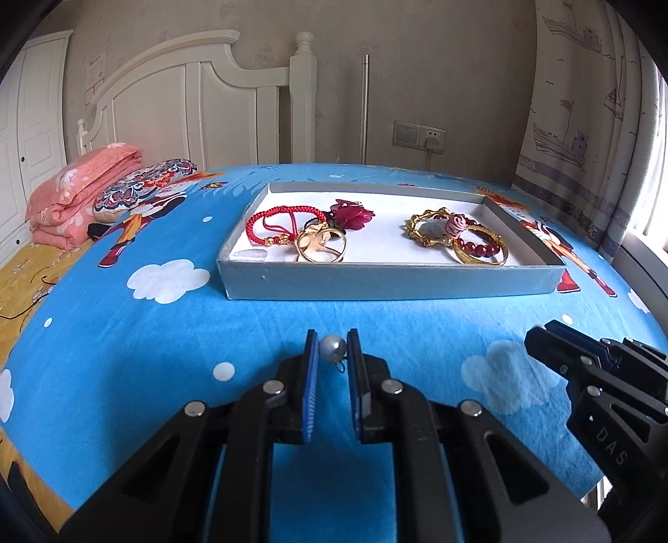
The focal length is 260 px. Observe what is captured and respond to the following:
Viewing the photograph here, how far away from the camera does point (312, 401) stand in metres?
0.077

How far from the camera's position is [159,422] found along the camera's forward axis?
0.093m

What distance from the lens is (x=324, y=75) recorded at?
2.160 feet

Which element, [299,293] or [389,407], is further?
[299,293]

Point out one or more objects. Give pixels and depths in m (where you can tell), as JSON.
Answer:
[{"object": "pearl earring", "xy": [333, 348], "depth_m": 0.113}, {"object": "red cord bracelet", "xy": [276, 224]}, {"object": "gold bangle", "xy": [480, 251]}, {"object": "dark red flower", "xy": [353, 214], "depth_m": 0.244}, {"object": "white headboard", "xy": [201, 105], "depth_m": 0.715}, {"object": "curtain", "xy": [585, 105]}]

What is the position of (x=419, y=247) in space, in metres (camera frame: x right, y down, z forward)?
(0.081, -0.026, 0.232)

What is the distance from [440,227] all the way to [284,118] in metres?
0.746

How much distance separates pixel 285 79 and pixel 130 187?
1.869ft

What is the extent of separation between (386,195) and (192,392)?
0.923 ft

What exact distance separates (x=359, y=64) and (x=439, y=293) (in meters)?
0.821

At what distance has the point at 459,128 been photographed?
2.223 feet

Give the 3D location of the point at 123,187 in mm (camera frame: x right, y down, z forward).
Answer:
(-589, -245, 514)

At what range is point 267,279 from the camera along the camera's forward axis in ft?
0.520

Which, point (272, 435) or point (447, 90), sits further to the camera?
point (447, 90)

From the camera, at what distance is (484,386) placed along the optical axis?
0.117 metres

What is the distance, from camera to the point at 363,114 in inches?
25.64

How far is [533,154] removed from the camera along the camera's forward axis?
45.5cm

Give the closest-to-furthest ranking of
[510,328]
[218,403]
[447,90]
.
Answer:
[218,403] < [510,328] < [447,90]
